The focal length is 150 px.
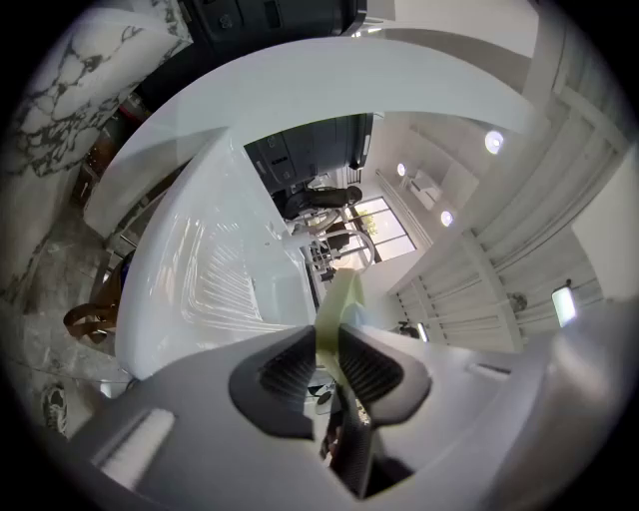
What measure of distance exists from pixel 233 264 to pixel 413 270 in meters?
3.578

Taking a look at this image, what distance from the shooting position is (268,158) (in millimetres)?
638

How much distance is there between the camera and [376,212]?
6.275 m

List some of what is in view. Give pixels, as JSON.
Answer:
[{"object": "white sink", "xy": [199, 250]}]

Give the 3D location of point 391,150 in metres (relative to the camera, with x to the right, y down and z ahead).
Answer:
(2.917, -4.346, 5.154)

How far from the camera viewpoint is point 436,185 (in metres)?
4.290

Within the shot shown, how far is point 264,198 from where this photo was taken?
0.451 metres

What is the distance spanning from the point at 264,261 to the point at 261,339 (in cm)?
54.2

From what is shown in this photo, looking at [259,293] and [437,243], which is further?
[437,243]

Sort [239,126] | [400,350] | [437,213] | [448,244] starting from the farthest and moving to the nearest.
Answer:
[437,213] > [448,244] > [239,126] > [400,350]

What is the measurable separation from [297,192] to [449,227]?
2.107m

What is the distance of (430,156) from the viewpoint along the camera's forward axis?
4.064m

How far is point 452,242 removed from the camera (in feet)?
5.996

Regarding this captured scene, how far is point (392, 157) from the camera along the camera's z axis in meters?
5.420

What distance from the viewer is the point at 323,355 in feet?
0.349

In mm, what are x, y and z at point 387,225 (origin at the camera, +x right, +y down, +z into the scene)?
(2838, -1281, 6048)

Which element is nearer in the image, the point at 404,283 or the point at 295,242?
the point at 295,242

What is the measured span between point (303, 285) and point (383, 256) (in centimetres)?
551.3
